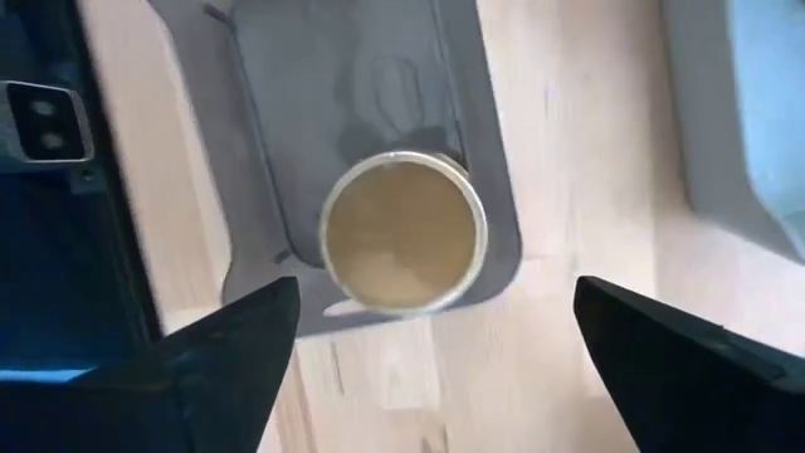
Report the distance the tan-topped cylinder at [403, 232] lies ahead of the fingertips along the gripper's heading.
(A) 20mm
(B) 35mm
Answer: B
What translation, sideways and vertical only, points the jaws at the tan-topped cylinder at [403, 232], in millimeters? A rough figure will do.
Answer: Left: 10mm; up: 5mm
